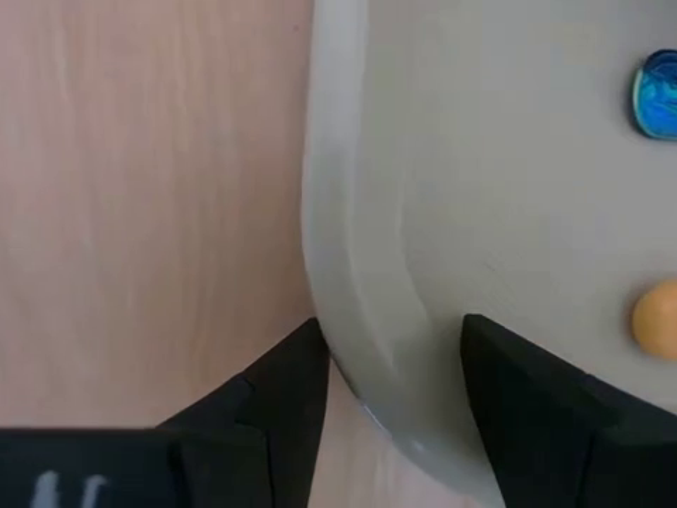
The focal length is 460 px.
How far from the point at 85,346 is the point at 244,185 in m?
0.050

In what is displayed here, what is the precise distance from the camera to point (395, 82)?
0.312 feet

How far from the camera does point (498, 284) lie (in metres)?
0.104

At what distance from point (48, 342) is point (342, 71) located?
0.281 ft

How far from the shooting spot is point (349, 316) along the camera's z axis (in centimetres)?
9.7

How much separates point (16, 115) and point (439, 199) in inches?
3.48

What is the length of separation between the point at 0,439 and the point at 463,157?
9.1 cm

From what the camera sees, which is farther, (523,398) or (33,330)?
(33,330)

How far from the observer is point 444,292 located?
0.102 metres

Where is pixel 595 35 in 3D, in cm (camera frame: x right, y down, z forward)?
(5.6, -4.8, 9.7)

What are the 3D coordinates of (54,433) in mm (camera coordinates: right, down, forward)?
(-22, 14, 36)

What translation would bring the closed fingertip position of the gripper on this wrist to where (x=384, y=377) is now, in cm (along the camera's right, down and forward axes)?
(-0.3, 0.8, -1.0)

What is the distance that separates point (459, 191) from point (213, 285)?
0.057m

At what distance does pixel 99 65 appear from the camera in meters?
0.090

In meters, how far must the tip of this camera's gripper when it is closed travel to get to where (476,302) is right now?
0.021

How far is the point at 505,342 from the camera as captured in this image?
86 millimetres

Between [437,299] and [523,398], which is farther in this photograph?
[437,299]

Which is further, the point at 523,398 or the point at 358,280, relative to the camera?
the point at 358,280

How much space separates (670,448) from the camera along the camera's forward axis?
4.4 cm

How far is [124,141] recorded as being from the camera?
93 millimetres

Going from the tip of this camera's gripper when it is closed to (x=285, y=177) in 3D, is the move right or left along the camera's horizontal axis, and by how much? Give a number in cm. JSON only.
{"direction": "left", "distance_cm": 2.4}

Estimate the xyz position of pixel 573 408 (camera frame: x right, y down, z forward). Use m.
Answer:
(0.033, 0.021, 0.061)

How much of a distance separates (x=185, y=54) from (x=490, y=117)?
65mm

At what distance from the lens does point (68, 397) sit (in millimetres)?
102
